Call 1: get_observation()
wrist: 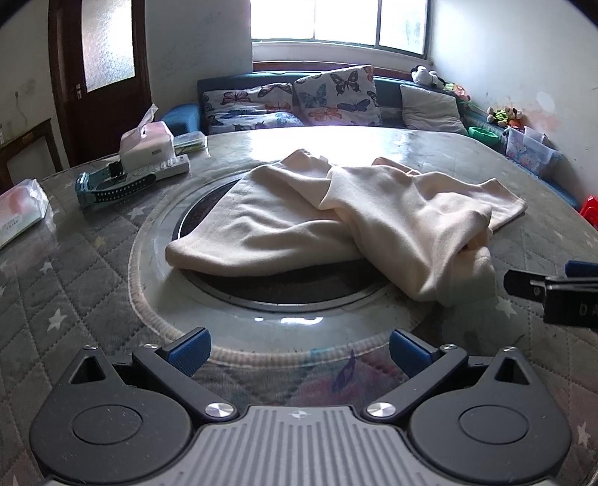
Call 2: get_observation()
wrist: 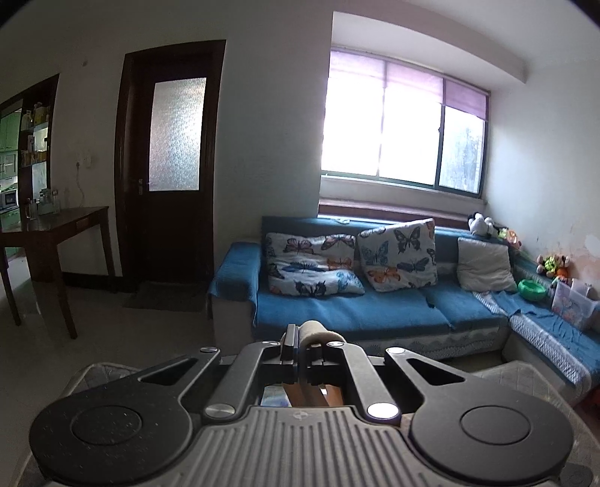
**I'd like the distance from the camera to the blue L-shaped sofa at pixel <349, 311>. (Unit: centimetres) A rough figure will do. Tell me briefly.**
154 centimetres or so.

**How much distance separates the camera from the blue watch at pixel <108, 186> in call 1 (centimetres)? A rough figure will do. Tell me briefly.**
The camera is 33 centimetres from the blue watch at pixel <108, 186> in call 1.

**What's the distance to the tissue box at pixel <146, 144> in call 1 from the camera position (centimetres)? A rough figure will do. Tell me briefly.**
It's 35 centimetres away.

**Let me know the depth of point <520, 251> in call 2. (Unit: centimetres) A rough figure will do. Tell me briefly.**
The camera is 209 centimetres from point <520, 251> in call 2.

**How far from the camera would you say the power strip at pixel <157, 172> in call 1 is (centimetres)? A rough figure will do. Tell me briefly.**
It's about 35 centimetres away.

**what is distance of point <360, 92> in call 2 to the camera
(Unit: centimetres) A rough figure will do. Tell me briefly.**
It's 238 centimetres away.

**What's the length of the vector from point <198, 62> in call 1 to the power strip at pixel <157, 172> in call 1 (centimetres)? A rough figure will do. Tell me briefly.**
Roughly 187 centimetres.

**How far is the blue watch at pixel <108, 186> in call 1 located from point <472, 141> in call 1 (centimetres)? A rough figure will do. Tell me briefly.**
approx 85 centimetres

